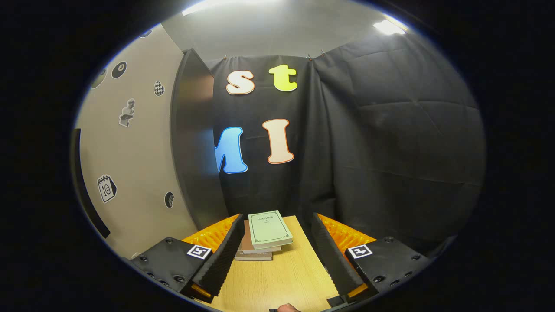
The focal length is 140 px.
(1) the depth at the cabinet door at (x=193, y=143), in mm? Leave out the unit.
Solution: 386
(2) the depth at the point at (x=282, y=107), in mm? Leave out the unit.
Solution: 828
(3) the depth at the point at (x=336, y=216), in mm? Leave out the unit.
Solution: 767
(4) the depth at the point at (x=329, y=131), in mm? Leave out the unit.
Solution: 773
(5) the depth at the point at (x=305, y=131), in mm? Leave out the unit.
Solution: 855
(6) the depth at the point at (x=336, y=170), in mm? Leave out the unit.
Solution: 739
